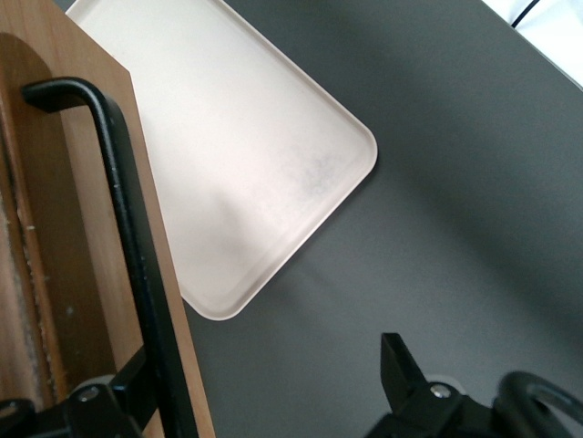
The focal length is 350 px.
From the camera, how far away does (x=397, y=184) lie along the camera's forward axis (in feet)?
1.260

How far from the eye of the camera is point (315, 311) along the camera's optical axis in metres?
0.384

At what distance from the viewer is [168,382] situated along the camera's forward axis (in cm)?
12.0

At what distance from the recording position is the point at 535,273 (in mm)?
372

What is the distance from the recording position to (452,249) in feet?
1.241

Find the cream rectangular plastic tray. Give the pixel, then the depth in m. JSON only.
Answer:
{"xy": [247, 155], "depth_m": 0.393}

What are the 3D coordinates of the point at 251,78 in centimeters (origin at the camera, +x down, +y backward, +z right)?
(-16.0, -39.6, -4.9)

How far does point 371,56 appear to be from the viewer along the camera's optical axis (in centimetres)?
39.0

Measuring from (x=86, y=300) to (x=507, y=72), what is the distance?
0.442m

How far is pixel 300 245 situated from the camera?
0.385 metres

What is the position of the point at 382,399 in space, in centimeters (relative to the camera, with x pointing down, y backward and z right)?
(19.4, -37.7, 9.4)

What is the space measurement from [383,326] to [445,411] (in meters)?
0.306

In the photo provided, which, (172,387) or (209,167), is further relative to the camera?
(209,167)

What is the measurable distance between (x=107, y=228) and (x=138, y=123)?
8.2 cm

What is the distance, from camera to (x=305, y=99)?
1.285 feet

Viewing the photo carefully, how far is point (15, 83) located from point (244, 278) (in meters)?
0.288

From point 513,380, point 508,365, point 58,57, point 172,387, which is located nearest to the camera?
point 513,380

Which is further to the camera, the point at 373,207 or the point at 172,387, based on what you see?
the point at 373,207
